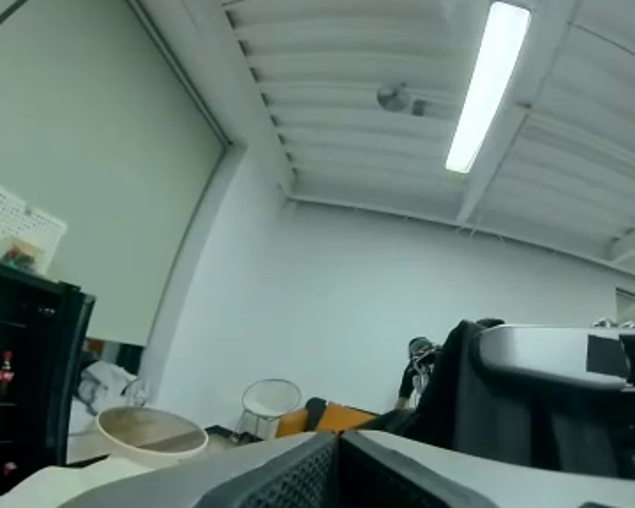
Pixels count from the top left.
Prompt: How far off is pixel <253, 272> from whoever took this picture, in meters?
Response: about 2.67 m

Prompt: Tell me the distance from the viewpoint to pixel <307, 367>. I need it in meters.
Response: about 2.45 m

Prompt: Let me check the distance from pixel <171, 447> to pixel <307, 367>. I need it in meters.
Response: about 1.43 m

